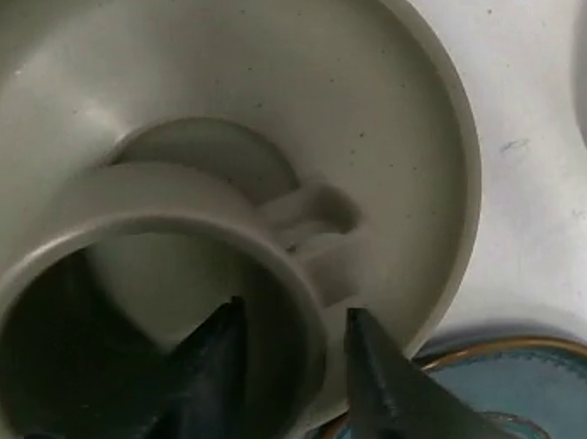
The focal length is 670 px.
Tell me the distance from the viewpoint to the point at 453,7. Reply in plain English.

0.169 m or so.

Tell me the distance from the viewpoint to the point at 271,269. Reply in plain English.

0.122 m or so.

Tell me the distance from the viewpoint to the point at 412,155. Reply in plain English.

0.175 m or so.

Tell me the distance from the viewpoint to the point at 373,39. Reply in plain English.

0.157 m or so.

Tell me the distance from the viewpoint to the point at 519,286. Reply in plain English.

0.206 m or so.

